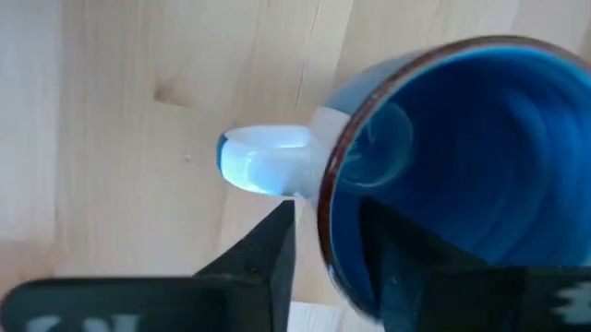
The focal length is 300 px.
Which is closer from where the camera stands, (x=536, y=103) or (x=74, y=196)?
(x=536, y=103)

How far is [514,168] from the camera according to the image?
0.111m

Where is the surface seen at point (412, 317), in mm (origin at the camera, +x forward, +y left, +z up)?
(65, -25, -33)

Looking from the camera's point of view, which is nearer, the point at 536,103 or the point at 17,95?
the point at 536,103

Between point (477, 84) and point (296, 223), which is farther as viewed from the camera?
point (296, 223)

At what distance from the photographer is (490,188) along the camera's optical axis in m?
0.119

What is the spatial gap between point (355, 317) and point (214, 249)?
0.354ft

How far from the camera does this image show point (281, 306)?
74 mm

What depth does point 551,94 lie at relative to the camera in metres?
0.086

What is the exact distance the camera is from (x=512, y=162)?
11.2 cm

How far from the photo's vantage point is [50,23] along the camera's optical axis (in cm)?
14.6

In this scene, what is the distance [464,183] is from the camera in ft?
0.428

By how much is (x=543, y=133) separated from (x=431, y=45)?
90 mm

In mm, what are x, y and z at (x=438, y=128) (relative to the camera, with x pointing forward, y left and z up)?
(142, -67, 18)

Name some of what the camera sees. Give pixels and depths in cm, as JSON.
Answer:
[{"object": "blue mug", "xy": [443, 175], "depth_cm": 14.1}]

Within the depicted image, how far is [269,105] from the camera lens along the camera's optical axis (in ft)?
0.545

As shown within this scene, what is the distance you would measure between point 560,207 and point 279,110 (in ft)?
0.415

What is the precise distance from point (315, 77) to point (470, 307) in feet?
0.456
